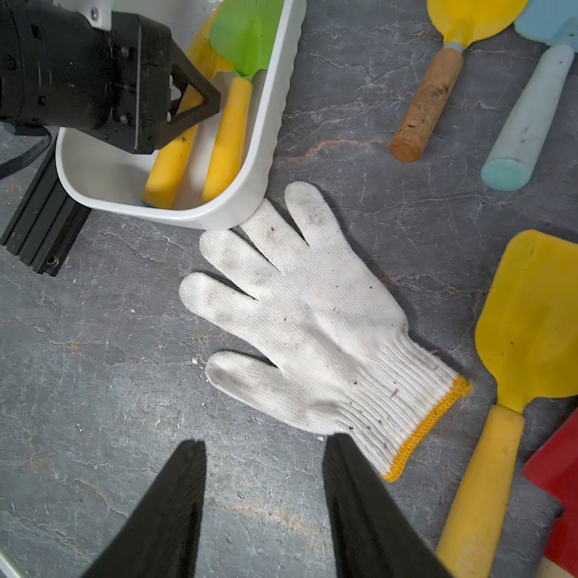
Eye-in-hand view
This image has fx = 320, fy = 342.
If x-coordinates increased from the right edge toward the left edge, would the yellow shovel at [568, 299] have a higher x-coordinate than the orange handle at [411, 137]? no
Which side of the yellow shovel, right or left from the camera's view, is farther from the orange handle for a hand to reach in? right
